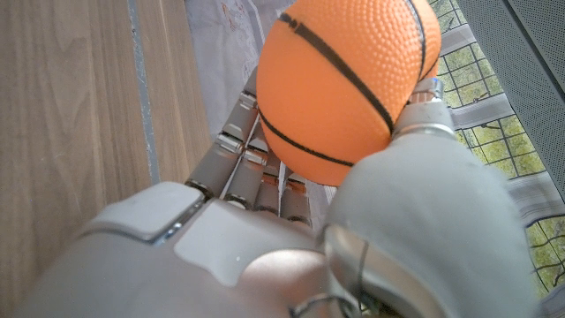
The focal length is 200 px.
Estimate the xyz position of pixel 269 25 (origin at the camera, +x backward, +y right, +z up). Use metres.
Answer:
(-0.622, -0.052, 0.412)

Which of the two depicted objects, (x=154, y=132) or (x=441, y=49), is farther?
(x=441, y=49)

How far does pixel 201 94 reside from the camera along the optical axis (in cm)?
56.2

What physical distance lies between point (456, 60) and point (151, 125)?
0.864m

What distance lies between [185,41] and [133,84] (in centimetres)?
36.3

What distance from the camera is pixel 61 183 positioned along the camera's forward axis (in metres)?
0.144

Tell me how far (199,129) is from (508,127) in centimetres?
88.3

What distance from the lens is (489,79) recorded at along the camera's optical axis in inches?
23.79

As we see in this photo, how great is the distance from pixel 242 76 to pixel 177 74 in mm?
206

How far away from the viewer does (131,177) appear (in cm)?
21.3

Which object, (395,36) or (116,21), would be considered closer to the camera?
(395,36)

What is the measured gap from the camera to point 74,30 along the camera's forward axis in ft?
0.620

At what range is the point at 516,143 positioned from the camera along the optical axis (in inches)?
22.92

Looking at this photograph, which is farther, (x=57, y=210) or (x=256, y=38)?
(x=256, y=38)

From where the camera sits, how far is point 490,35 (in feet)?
3.467

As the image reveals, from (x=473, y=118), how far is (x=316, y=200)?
56.2 cm

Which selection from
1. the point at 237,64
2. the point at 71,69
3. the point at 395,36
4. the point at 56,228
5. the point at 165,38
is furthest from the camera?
the point at 237,64

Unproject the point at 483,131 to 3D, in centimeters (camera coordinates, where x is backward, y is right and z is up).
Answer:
(-60.7, 61.1, 9.9)

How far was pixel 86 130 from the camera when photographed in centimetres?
17.5

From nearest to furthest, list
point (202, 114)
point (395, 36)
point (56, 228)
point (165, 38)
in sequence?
point (395, 36) → point (56, 228) → point (165, 38) → point (202, 114)

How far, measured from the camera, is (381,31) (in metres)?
0.077

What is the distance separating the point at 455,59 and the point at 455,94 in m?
0.108

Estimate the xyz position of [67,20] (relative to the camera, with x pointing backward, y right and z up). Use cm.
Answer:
(-18.4, -20.5, 12.6)
